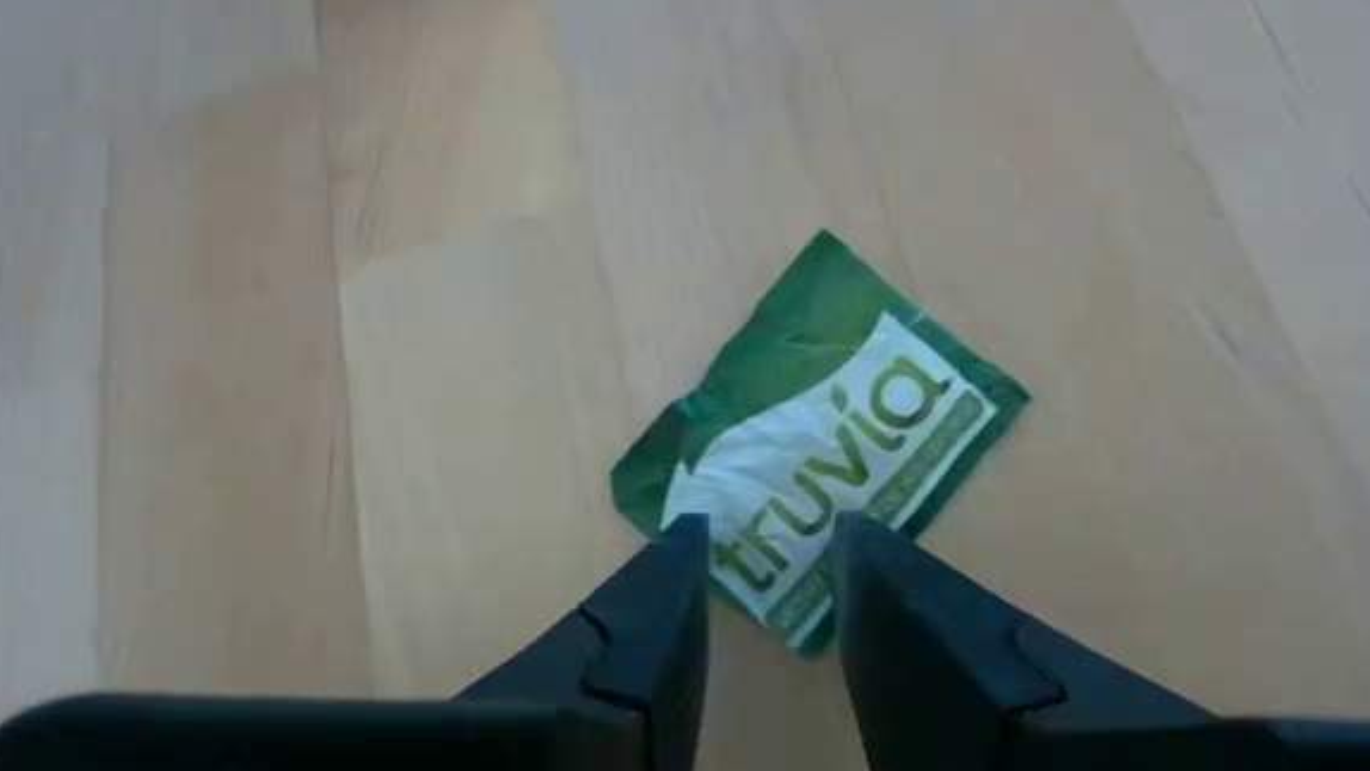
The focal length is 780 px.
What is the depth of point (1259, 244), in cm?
10.2
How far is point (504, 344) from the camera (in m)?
0.116
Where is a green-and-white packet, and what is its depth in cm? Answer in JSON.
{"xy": [827, 466], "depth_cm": 10.2}
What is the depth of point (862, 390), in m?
0.104
